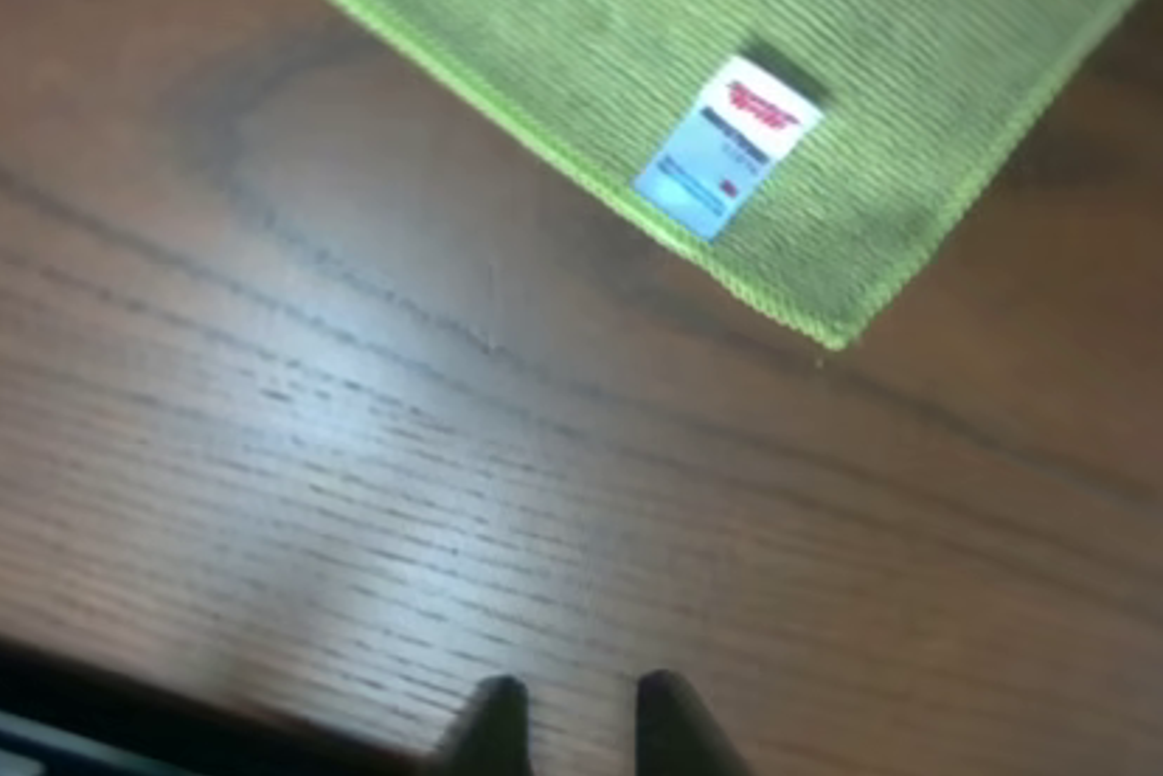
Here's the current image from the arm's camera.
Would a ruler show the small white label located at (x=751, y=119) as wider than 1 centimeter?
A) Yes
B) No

A) Yes

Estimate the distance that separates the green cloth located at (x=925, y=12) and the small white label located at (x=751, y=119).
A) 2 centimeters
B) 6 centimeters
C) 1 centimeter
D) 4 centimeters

D) 4 centimeters

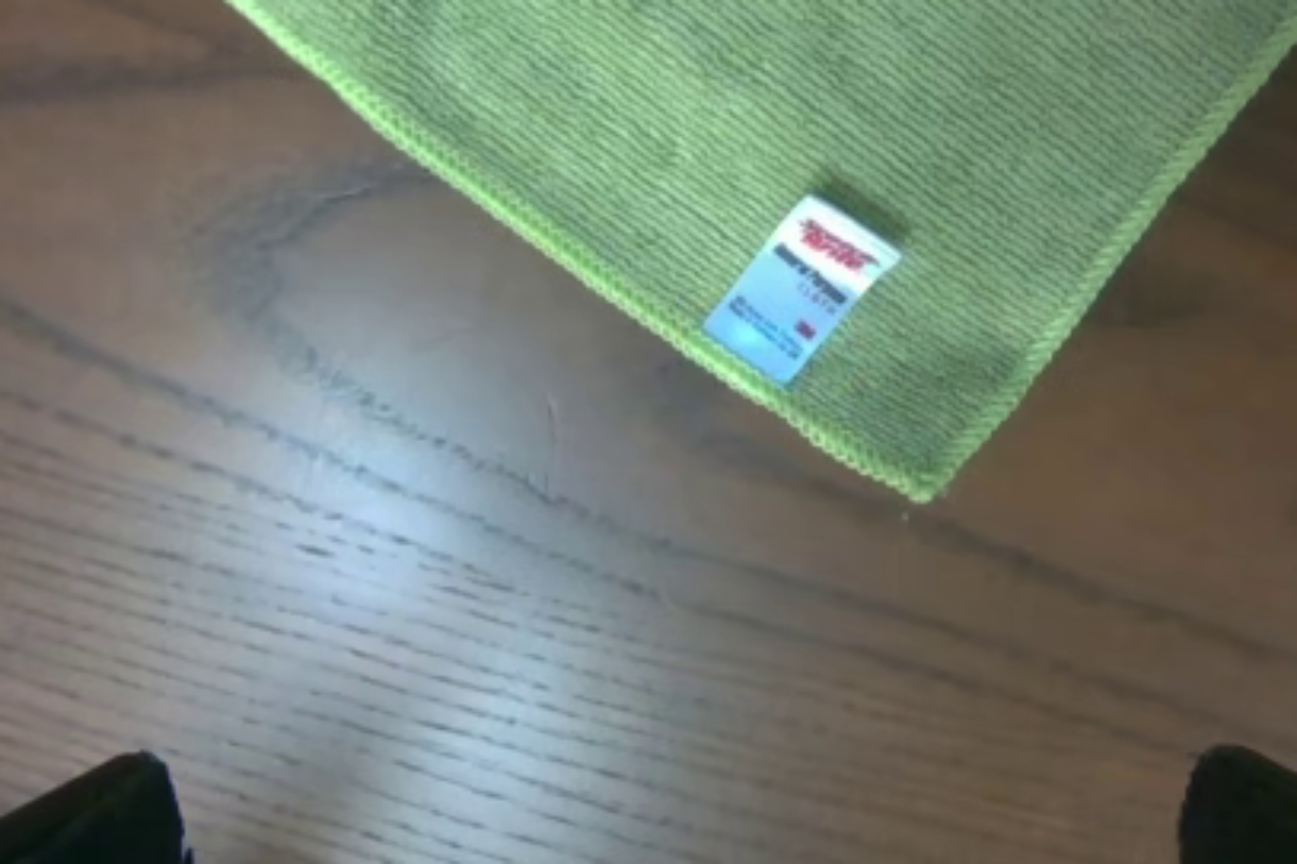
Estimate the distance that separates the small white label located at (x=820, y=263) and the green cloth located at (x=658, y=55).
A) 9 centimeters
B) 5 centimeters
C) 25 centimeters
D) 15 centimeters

B) 5 centimeters

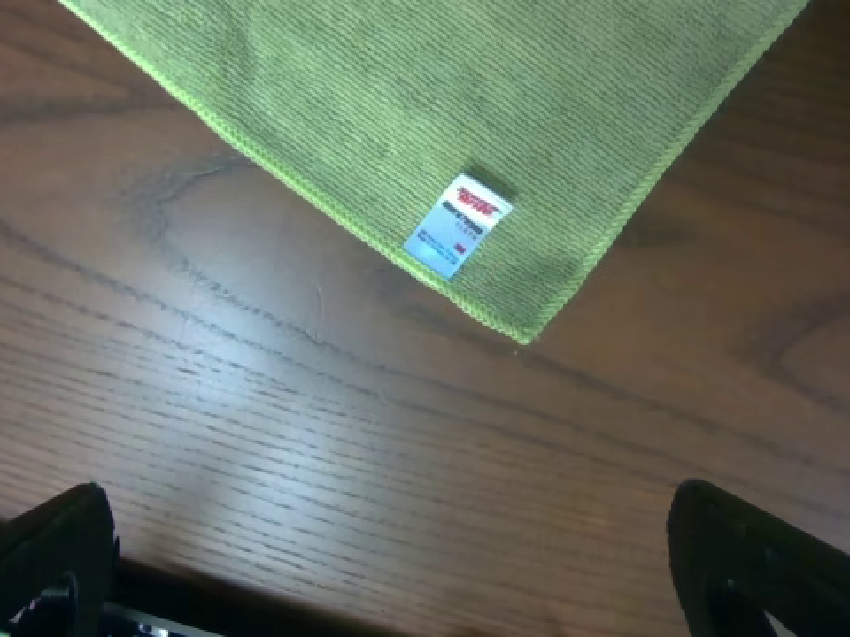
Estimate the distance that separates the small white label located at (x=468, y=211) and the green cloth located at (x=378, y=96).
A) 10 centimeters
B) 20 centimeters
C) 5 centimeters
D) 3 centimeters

C) 5 centimeters

